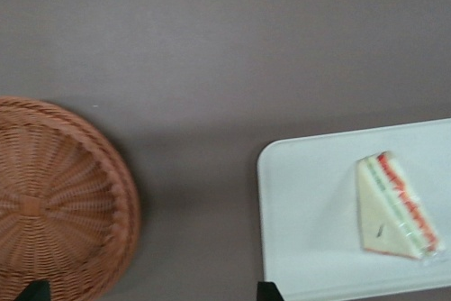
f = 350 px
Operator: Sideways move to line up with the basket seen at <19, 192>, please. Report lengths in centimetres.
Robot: 20.8 centimeters left
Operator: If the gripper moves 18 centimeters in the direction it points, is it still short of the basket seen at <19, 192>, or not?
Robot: yes
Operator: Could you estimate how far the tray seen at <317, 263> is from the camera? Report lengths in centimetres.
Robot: 53.3 centimeters
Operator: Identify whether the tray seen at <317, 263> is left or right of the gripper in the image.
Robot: right
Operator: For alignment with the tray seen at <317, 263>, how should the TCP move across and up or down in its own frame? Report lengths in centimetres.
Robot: 22.0 centimeters right / 14.4 centimeters down
